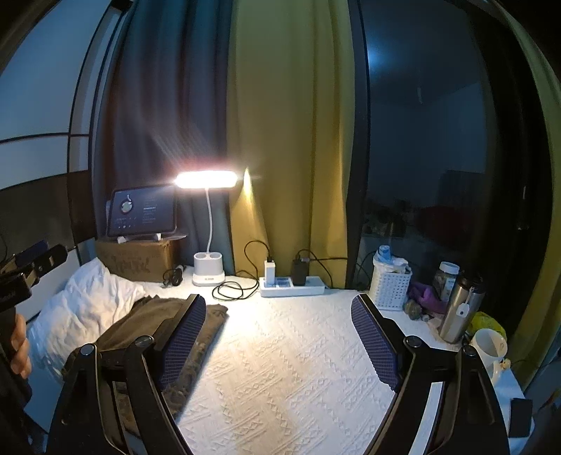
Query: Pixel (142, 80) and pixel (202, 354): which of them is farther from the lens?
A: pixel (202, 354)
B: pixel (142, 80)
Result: B
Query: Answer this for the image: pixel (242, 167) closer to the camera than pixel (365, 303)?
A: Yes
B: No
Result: B
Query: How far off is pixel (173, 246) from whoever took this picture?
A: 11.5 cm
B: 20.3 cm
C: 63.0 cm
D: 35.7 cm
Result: C
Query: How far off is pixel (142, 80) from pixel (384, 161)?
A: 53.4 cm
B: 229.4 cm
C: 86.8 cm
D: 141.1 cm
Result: C
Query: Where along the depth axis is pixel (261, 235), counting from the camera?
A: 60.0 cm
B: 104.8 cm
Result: A
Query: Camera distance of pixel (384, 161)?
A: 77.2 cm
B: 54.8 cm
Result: B
